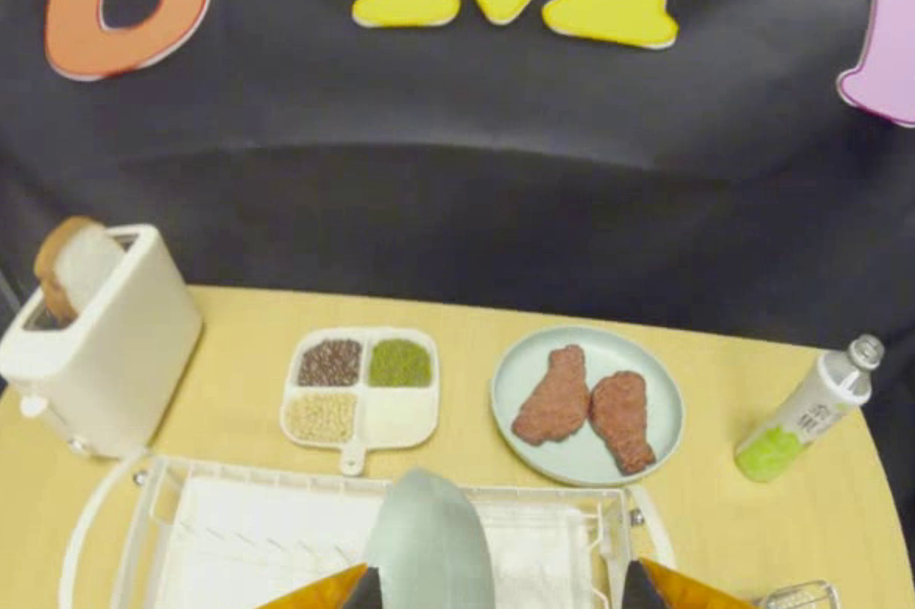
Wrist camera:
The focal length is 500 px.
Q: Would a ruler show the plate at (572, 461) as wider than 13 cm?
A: yes
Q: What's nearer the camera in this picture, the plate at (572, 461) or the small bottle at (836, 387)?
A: The small bottle, it seems.
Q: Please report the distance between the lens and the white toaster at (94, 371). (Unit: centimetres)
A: Somewhere near 32 cm.
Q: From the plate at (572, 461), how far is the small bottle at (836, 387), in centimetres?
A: Best guess: 25 cm.
